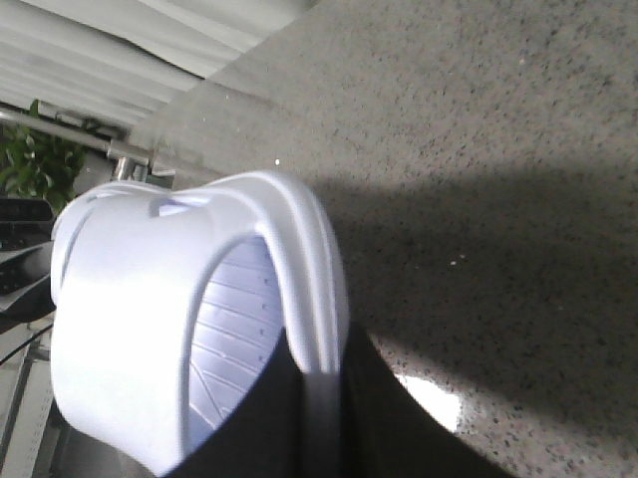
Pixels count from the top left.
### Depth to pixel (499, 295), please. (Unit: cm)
23.5 centimeters

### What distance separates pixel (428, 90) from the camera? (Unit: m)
0.326 meters

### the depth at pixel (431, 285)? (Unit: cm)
27.5 centimeters

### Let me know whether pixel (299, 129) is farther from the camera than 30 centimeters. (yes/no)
yes

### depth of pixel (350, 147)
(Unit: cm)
38.9 centimeters

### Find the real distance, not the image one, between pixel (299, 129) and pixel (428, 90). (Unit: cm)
18.1 centimeters

